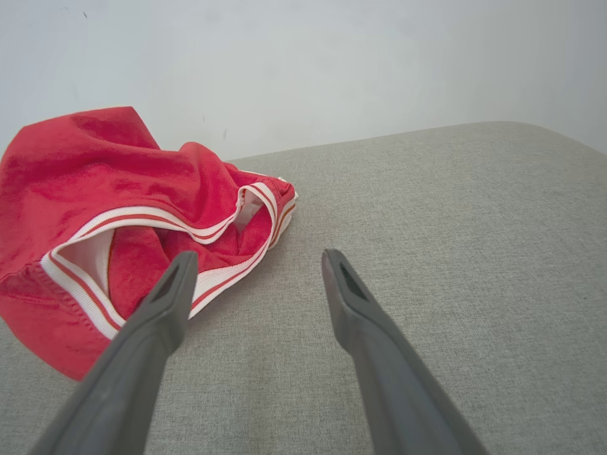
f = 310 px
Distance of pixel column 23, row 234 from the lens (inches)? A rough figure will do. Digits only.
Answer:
7
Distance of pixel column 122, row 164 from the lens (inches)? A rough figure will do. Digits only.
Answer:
8
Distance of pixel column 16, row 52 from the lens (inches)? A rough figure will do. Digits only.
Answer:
21
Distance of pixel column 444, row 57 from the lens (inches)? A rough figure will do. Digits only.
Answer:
23
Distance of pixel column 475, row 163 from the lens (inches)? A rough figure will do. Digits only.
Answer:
14
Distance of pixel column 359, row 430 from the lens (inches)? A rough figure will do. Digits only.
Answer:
6
